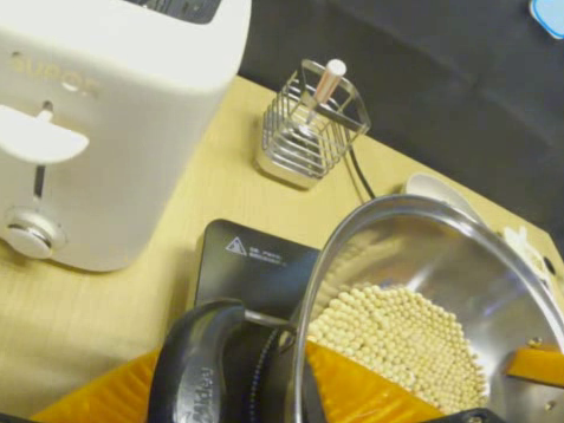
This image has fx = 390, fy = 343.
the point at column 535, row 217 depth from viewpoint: 35.0 in
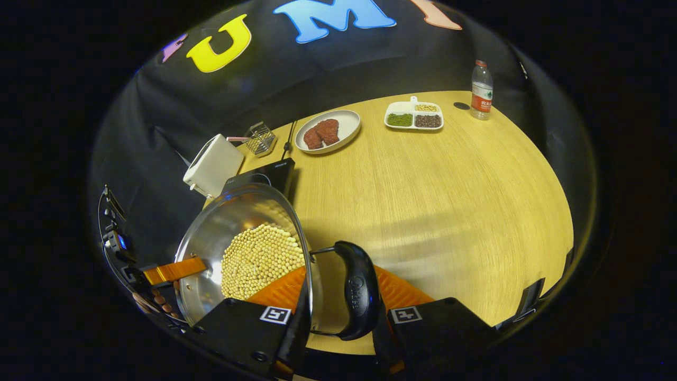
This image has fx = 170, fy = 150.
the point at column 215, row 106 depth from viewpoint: 20.4 in
